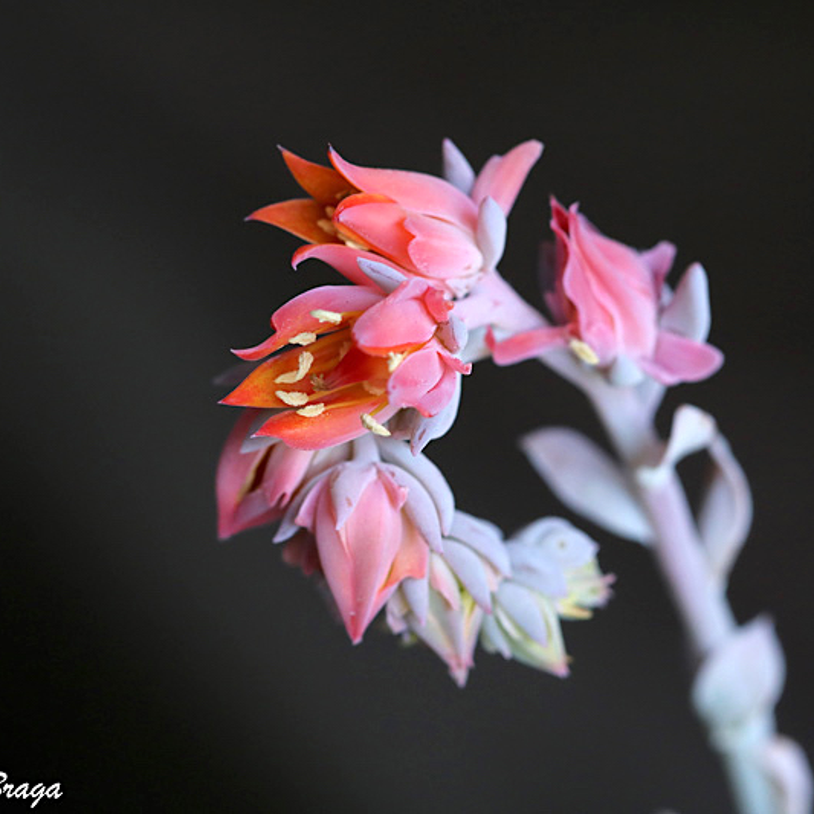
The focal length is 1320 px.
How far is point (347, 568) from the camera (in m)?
0.08
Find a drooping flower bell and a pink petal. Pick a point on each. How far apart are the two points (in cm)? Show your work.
Drooping flower bell: pixel (408, 214), depth ~ 8.1 cm
Pink petal: pixel (610, 292), depth ~ 9.0 cm
Difference across the image ~ 1.4 cm
Depth difference = 9.0 - 8.1 = 0.9 cm
Total distance = sqrt(difference across the image**2 + depth difference**2) = sqrt(1.4**2 + 0.9**2) = 1.7 cm
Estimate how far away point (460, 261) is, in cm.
8.2
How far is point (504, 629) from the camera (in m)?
0.09
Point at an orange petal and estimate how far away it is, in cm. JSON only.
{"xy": [329, 420], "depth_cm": 7.8}
